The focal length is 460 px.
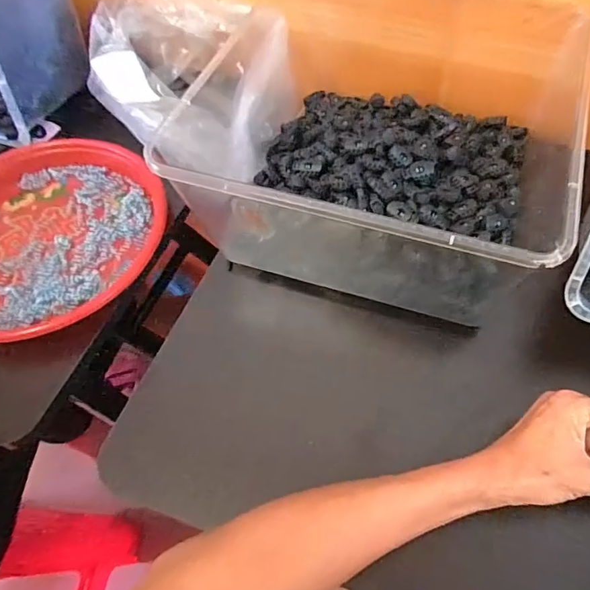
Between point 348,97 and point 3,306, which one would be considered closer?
point 3,306

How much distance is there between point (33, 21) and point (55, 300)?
33.2cm

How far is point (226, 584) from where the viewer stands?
10.62 inches

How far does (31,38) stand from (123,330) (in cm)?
34.6

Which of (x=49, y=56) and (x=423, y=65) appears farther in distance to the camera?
(x=49, y=56)

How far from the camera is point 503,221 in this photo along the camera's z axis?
0.386 metres

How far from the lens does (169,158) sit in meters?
0.524

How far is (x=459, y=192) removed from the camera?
0.397m

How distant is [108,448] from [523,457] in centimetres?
31.4

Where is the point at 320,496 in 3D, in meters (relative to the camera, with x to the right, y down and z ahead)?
(0.019, 0.136, 0.310)

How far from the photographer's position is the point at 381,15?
1.636ft

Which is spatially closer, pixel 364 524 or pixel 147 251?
pixel 364 524

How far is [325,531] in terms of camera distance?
290 mm

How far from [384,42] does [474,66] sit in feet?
0.338

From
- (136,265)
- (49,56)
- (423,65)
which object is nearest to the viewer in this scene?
(136,265)

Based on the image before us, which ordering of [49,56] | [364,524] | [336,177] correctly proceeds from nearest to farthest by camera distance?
[364,524], [336,177], [49,56]

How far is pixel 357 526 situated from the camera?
11.31 inches

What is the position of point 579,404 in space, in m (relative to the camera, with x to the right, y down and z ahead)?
(0.196, 0.075, 0.296)

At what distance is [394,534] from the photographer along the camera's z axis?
0.963ft

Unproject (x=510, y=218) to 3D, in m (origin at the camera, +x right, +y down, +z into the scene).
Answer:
(0.192, -0.067, 0.394)

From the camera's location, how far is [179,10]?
539 millimetres

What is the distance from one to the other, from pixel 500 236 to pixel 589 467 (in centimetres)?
19.4
